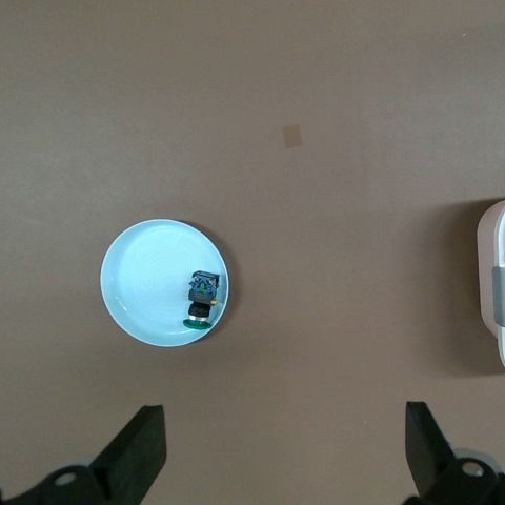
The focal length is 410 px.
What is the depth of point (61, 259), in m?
0.597
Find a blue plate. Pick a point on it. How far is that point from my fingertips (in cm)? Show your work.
Where the fingertips would meet: pixel (288, 411), depth ≈ 16.4 cm
Blue plate: pixel (149, 262), depth ≈ 59.0 cm
Ahead = object depth − fingertip depth = 59.0 − 16.4 = 42.6 cm
Right of the fingertips ≈ -22.7 cm
Down from the fingertips ≈ -5.4 cm
Straight-line distance = √(ahead² + right² + down²) = √(42.6² + (-22.7)² + (-5.4)²) = 48.6 cm
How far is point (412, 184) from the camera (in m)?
0.567
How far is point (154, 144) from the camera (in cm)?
57.1
